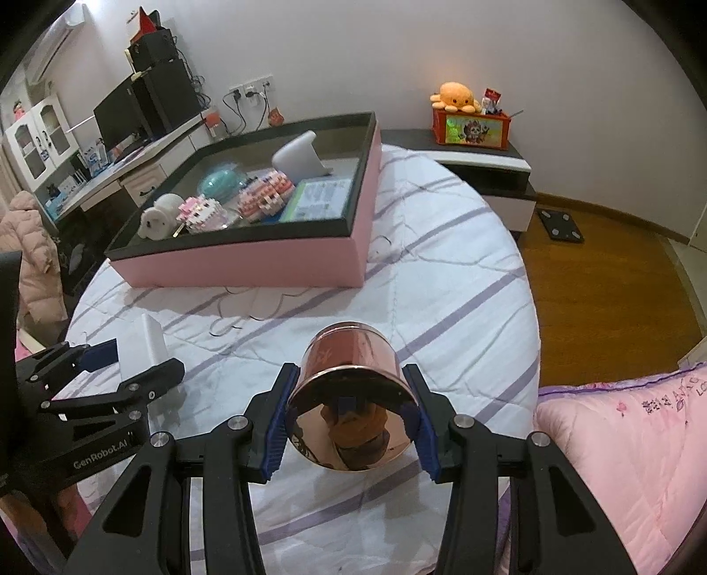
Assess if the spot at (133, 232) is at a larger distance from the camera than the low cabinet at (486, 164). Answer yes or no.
no

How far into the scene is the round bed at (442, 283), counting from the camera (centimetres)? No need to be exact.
18

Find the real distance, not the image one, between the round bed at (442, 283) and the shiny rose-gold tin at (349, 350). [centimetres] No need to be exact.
11

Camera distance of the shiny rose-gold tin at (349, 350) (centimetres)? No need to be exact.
10

